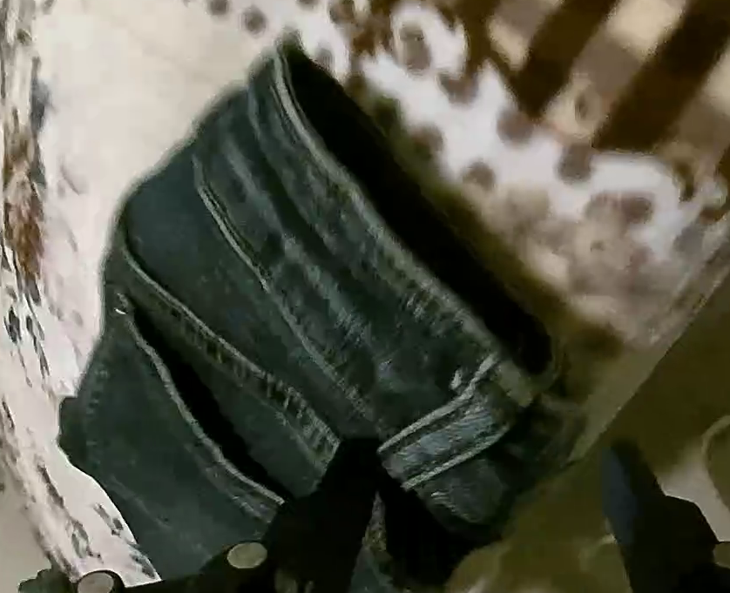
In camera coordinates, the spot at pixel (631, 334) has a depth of 15 centimetres.
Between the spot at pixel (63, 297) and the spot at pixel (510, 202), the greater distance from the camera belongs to the spot at pixel (63, 297).
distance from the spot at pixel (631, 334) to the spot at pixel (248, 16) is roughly 20 centimetres
